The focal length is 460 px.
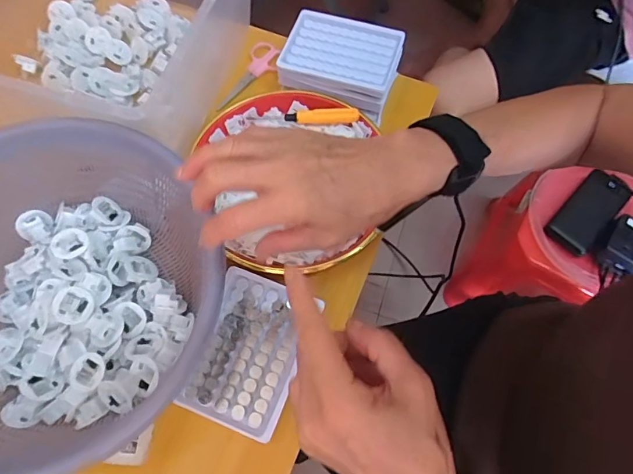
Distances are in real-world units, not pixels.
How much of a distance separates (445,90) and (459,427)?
1.686 feet

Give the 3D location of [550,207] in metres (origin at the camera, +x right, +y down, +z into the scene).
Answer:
(0.374, -0.047, 0.737)

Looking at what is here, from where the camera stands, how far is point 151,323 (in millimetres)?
425

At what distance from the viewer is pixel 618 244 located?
68.8 centimetres

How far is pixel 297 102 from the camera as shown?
536mm

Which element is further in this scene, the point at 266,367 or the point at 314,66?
the point at 314,66

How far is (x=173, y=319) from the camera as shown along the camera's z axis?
0.419m

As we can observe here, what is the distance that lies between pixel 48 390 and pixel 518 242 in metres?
0.689

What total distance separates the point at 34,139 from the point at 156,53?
0.714 feet

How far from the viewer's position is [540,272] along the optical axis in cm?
73.6

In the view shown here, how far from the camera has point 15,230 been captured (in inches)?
17.99

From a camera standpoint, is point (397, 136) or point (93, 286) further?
point (93, 286)

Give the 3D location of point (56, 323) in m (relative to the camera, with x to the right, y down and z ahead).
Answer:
(-0.228, 0.076, 0.404)

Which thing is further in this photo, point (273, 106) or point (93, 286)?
point (273, 106)

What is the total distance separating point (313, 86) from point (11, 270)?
370mm

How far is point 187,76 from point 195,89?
0.054 feet

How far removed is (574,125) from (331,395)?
0.264m

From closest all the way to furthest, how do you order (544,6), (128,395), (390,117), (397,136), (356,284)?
1. (397,136)
2. (128,395)
3. (356,284)
4. (390,117)
5. (544,6)

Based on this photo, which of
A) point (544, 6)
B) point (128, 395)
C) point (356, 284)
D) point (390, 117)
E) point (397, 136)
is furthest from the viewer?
point (544, 6)

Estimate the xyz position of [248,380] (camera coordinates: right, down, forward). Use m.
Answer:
(-0.058, 0.123, 0.393)

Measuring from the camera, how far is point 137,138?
40.5cm

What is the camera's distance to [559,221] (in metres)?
0.748

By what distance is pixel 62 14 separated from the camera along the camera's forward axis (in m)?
0.581
